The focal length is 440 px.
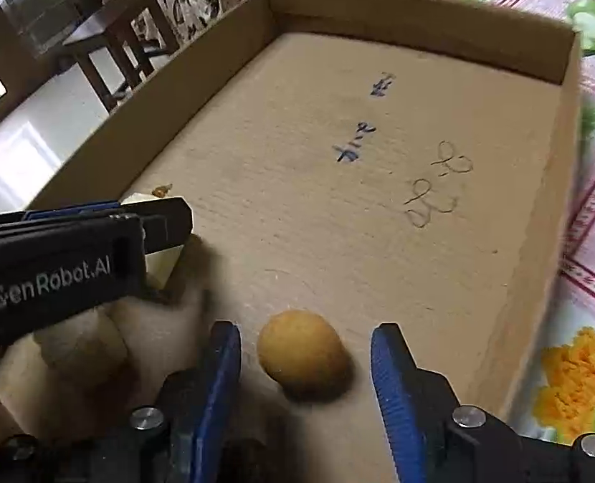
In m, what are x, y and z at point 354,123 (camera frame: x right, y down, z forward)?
(0.028, -0.058, 0.213)

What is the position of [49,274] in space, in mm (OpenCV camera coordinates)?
(-46, 6, 72)

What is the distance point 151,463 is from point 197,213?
146 millimetres

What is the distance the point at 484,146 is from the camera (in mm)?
187

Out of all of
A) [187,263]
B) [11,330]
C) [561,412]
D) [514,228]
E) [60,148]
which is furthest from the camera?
[60,148]

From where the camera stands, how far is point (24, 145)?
82.05 inches

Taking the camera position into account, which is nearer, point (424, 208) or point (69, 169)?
point (424, 208)

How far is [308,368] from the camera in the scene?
5.14 inches

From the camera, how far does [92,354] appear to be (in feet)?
0.487

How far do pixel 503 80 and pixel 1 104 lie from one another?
120.72 inches

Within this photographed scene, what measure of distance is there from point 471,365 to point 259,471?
76 mm

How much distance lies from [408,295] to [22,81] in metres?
3.074

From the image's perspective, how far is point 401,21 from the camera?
233 mm

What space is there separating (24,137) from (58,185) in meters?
2.489

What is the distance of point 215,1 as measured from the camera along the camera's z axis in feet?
4.663

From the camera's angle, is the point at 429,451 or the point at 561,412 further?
the point at 561,412

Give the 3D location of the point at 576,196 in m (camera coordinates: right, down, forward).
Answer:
(0.123, -0.019, 0.167)

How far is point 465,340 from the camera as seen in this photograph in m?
0.142

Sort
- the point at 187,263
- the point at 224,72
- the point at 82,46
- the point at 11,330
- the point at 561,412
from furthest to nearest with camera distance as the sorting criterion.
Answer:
the point at 82,46 → the point at 224,72 → the point at 187,263 → the point at 561,412 → the point at 11,330

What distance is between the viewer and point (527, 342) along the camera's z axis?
0.338 feet

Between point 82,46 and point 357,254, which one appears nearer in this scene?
point 357,254

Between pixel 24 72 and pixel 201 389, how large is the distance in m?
3.090

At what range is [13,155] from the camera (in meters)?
2.058
